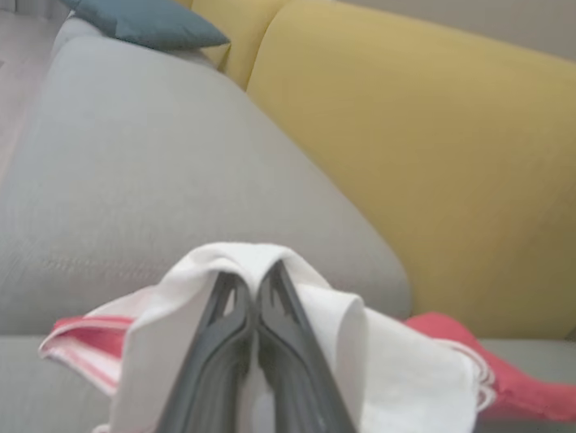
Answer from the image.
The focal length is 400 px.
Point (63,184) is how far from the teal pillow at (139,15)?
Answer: ~109.0 centimetres
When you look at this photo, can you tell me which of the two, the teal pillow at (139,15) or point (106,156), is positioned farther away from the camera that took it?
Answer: The teal pillow at (139,15)
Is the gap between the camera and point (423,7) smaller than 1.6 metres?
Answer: Yes
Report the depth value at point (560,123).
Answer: ~52.2 centimetres
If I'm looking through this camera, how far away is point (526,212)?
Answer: ~53.5 centimetres
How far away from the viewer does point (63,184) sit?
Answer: ~43.1 centimetres
